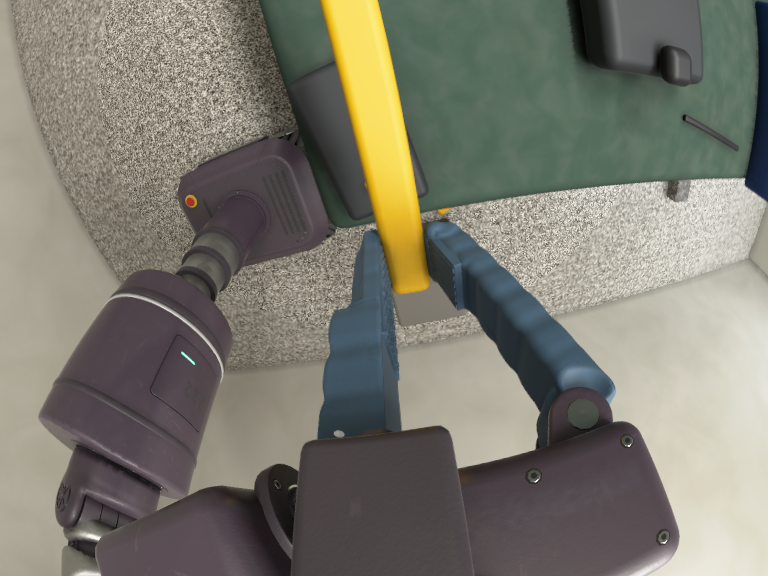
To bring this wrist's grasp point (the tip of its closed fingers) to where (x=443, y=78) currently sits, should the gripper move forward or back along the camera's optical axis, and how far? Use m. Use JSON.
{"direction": "forward", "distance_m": 0.080}

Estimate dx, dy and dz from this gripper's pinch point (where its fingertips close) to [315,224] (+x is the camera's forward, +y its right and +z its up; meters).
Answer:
(0.800, -0.228, 0.187)

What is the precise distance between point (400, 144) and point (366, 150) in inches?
0.67

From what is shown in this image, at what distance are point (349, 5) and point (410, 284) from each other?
162 millimetres

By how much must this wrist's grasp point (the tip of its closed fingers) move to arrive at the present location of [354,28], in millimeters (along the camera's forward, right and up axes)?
(-98, -14, 91)

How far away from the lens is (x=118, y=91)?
0.74 m

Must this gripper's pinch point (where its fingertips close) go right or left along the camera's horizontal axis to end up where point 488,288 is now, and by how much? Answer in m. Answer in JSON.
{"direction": "right", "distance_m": 0.045}

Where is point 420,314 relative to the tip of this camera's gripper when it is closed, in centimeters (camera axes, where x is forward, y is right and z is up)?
(102.5, 14.4, -12.9)

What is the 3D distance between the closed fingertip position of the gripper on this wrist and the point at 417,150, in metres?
0.20

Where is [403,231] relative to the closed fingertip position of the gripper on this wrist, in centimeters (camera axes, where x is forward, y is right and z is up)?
(-2.9, 1.0, 0.8)

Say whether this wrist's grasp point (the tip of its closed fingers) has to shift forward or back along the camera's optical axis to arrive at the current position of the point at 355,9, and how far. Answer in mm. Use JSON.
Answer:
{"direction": "back", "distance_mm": 104}

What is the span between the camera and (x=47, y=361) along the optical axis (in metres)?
0.77

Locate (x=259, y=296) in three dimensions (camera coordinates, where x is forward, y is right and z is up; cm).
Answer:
(143.1, -60.5, -4.1)

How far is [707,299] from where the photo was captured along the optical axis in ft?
4.14

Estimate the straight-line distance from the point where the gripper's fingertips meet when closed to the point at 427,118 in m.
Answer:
0.21

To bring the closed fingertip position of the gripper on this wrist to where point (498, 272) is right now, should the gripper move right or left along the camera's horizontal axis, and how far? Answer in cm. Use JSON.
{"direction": "right", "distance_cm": 5.1}

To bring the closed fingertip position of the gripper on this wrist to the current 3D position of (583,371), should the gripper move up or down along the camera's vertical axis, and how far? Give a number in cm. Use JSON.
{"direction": "down", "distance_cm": 5.2}

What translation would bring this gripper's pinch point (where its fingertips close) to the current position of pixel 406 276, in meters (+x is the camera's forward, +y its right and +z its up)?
(-0.009, 0.013, -0.017)

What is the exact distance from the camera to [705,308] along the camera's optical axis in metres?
1.23
